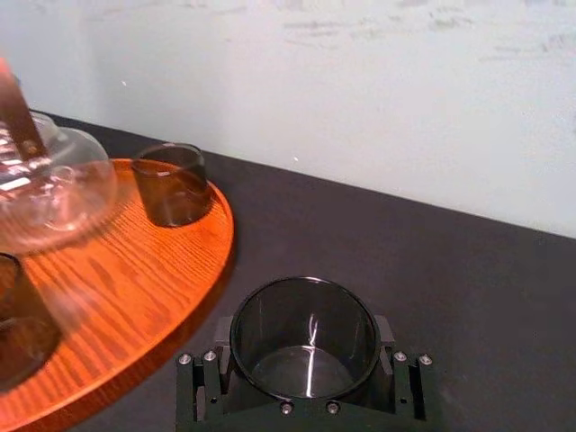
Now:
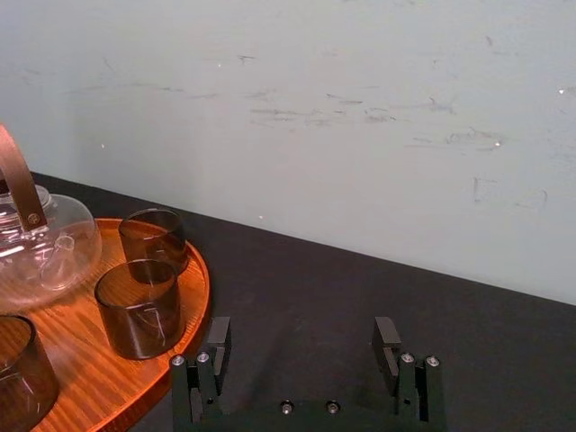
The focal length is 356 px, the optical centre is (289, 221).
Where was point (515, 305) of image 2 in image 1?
out of view
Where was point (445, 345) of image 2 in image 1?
[523, 312]
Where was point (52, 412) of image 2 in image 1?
[49, 363]
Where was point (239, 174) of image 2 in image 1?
[271, 107]
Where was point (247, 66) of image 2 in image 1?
out of view
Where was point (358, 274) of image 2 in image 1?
[409, 225]
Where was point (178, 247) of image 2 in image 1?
[199, 187]
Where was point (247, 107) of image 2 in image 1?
[281, 21]
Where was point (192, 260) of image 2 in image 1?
[215, 203]
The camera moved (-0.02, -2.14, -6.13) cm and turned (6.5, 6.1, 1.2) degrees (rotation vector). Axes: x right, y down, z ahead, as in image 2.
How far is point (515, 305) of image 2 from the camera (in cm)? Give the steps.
Same point in image 1: out of view, so can't triangulate
Estimated depth ≈ 36.9 cm
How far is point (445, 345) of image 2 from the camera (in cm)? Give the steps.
Same point in image 1: (523, 312)
Lens distortion: small
Corrected for the turn = (523, 312) rotated by (-6.5, -6.1, -1.2) degrees = (481, 345)
Parallax in x = 481 - 445 = 36 px
Pixels from centre = 481 - 289 = 192 px
Depth = (focal length · move right - pixels from centre · move ahead) / parallax = (356 · (-0.02) - 192 · (-6.13)) / 36 = (-7.12 - (-1176.96)) / 36 = 1169.84 / 36 = 32.5 cm
